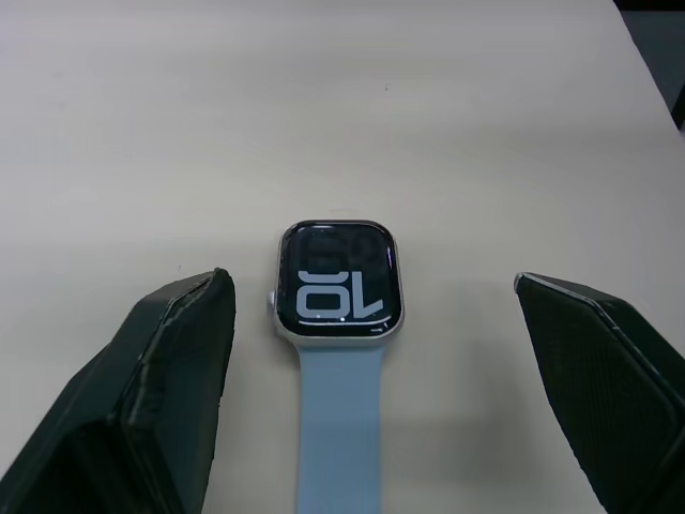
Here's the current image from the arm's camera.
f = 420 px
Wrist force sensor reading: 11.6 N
If I drew a straight line from the watch at (339,280) to the spot at pixel (139,310), how long would it be? Give it in meters.
0.061 m.
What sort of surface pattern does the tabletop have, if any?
The tabletop is plain and pale, with only a few tiny dark specks.
Let me know the depth of the watch at (339,280). Give it in meters.
0.121 m.
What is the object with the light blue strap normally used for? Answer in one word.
Timekeeping
What's farther from the viewpoint: the spot at pixel (314,276) or the spot at pixel (591,365)?
The spot at pixel (314,276).
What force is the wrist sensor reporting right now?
The wrist force sensor is reporting 11.6 N.
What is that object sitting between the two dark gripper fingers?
It is a smartwatch with a light blue band.
